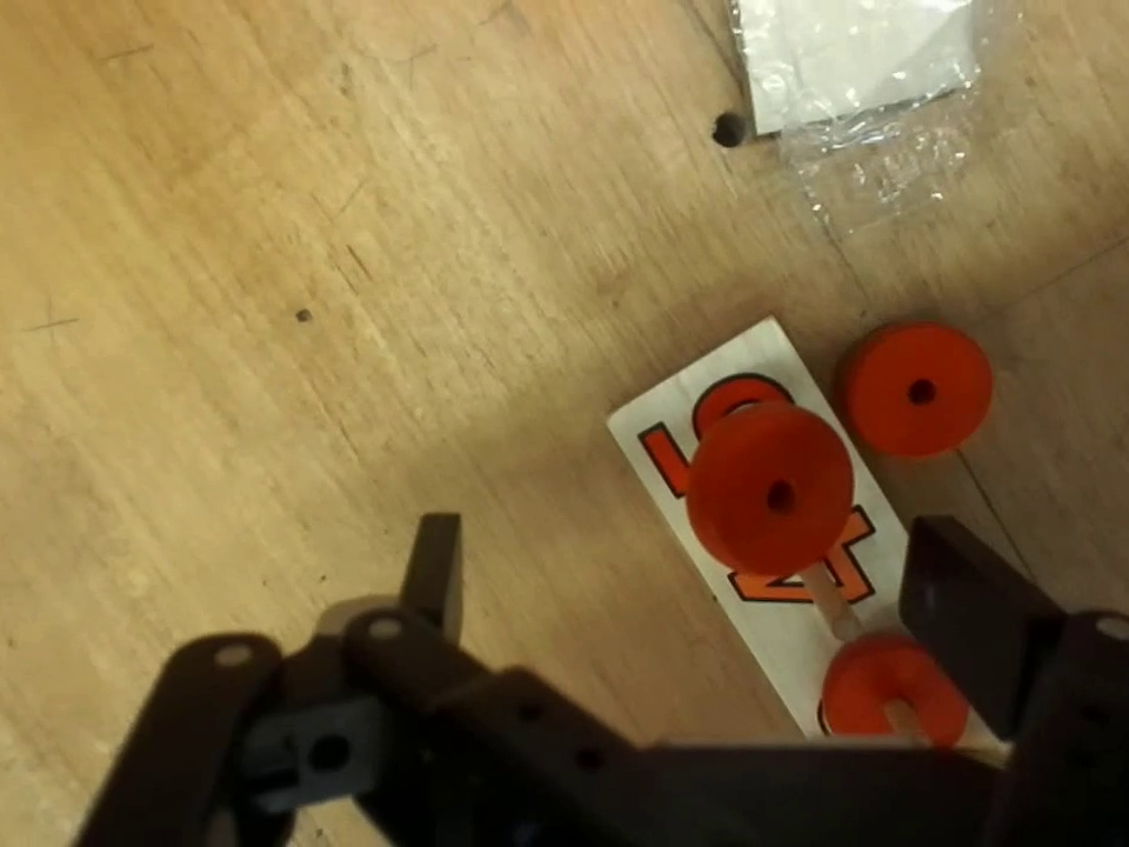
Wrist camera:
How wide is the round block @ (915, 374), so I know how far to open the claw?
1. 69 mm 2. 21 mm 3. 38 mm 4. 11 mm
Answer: 3
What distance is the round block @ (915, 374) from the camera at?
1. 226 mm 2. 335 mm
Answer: 1
